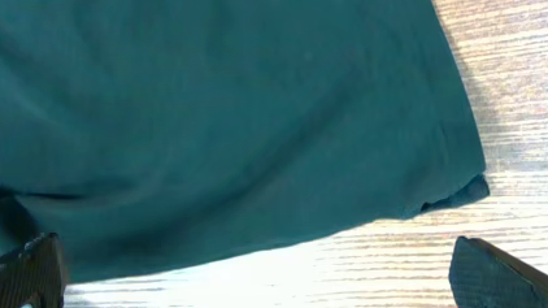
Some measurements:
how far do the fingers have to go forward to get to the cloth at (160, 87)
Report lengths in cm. 17.5 cm.
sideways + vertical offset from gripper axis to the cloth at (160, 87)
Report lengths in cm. 6.9 cm to the left, 3.2 cm down.
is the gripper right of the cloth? Yes.
